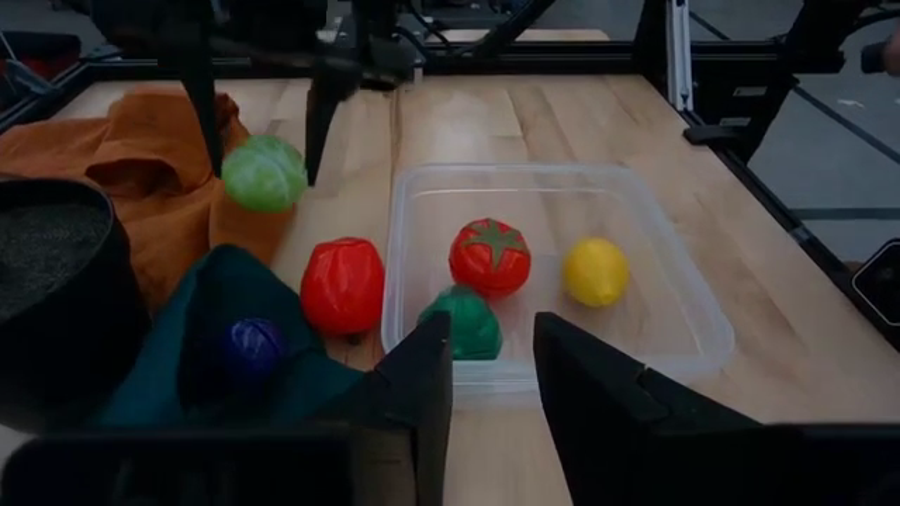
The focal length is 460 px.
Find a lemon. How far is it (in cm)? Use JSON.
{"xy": [595, 270], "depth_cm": 28.9}
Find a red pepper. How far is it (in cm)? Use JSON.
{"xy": [342, 286], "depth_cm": 26.8}
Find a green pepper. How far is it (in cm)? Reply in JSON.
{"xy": [464, 322], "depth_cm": 25.0}
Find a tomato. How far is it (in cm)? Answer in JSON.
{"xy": [490, 256], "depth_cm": 28.2}
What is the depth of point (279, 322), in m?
0.274
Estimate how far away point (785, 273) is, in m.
0.344
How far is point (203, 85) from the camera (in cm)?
26.5
